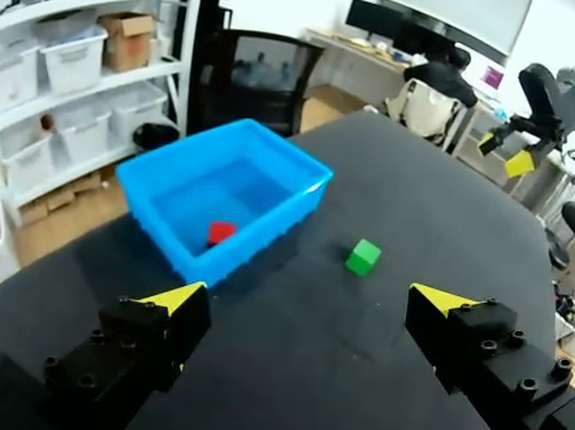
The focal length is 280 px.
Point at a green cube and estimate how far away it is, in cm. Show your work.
Pixel: (362, 261)
Edge pixels: (353, 272), (372, 244)
Span in pixels = √((372 − 353)² + (272 − 244)²) = 34 px
Real span ≈ 4.3 cm
Depth = focal length × real span ÷ span in pixels = 280 × 4.3 ÷ 34 = 35.4 cm
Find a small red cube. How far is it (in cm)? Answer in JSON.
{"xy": [220, 226], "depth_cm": 29.4}
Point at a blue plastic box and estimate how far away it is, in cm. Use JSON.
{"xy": [240, 174], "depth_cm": 41.8}
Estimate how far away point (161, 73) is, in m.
1.146
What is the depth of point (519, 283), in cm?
39.5
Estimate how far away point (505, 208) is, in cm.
60.8
